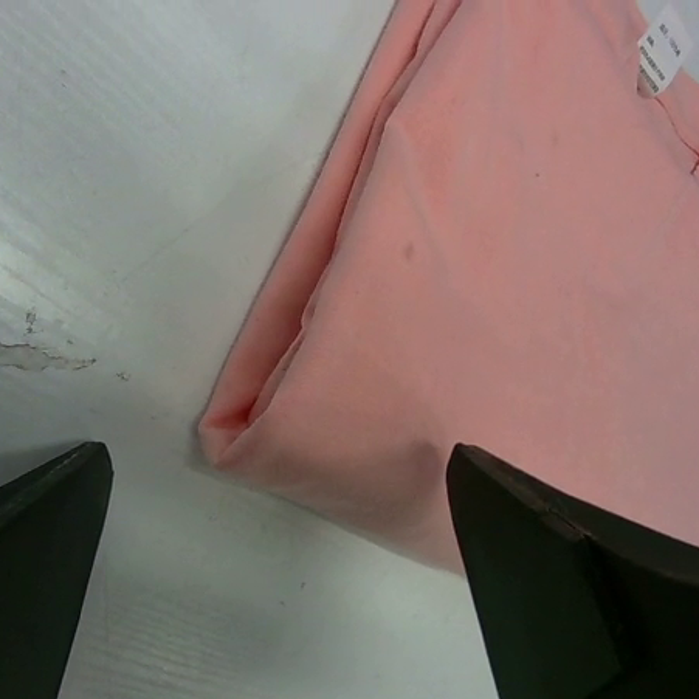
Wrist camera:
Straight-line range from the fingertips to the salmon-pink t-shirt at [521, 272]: 10 centimetres.
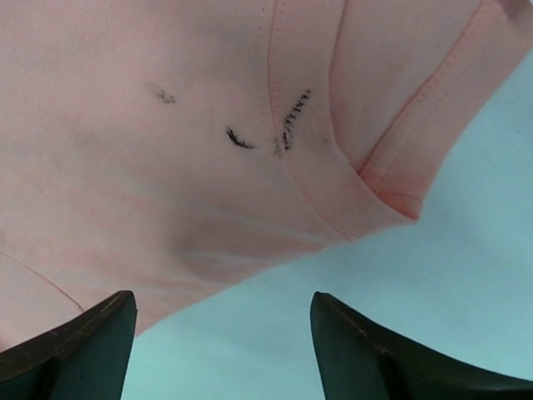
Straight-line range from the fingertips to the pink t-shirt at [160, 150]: 6 centimetres.
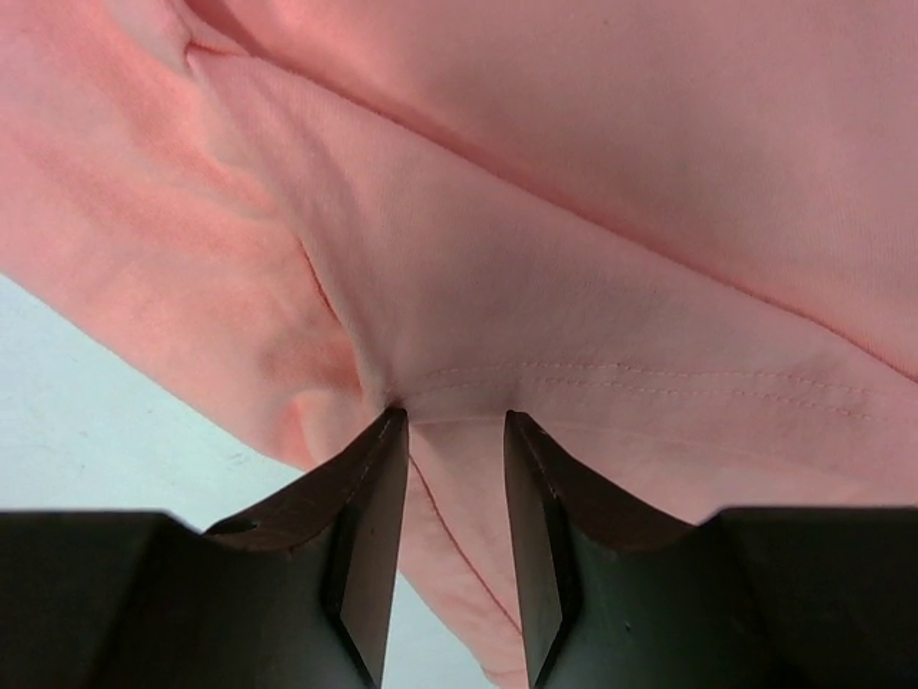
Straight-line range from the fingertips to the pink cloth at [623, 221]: 7 centimetres.
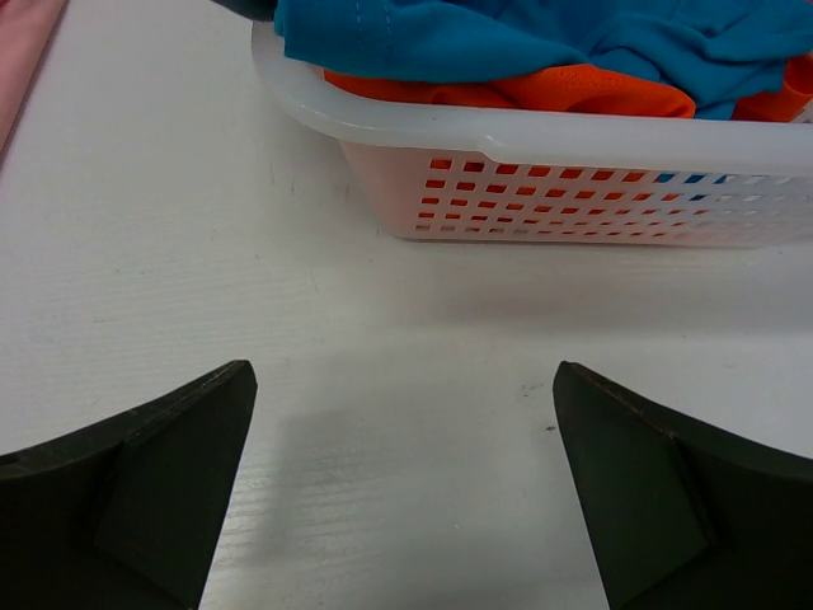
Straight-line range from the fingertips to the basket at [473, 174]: 7 centimetres.
